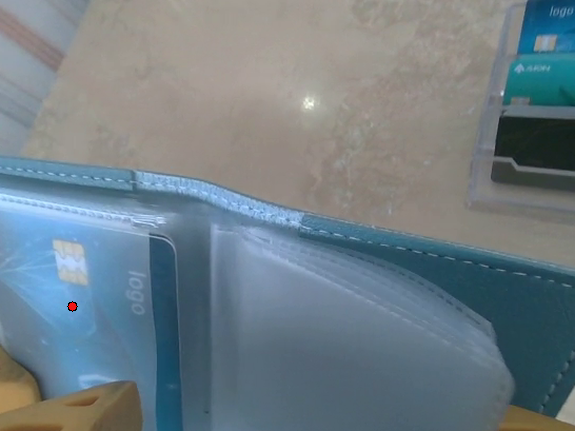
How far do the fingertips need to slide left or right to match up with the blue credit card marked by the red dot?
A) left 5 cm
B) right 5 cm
A

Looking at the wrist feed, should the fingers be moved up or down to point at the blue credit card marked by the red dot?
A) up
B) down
A

